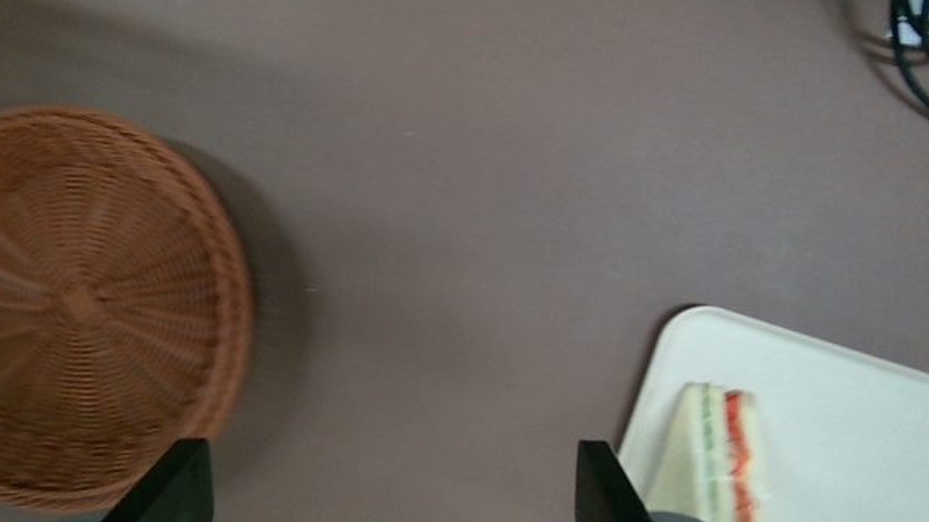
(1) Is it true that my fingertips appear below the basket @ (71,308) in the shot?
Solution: Yes.
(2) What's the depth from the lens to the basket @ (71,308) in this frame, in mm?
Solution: Close to 480 millimeters.
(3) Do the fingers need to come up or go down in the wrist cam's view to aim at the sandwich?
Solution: Direction: down.
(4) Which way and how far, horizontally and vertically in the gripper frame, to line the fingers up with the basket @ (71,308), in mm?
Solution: Shift 276 millimeters left and 45 millimeters down.
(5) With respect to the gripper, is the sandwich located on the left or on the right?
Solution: The answer is right.
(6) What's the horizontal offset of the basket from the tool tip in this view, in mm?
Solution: 276 millimeters left to line up with the basket.
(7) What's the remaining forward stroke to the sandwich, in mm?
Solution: About 234 millimeters along the axis.
